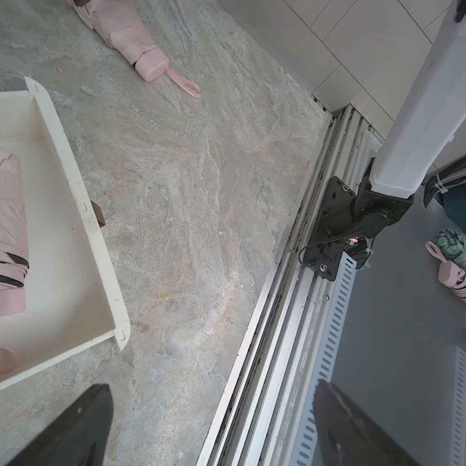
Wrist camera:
Q1. Hey, is the drawer at (x=77, y=193) within 4 in of your fingertips right now? Format: JSON
A1. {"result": false}

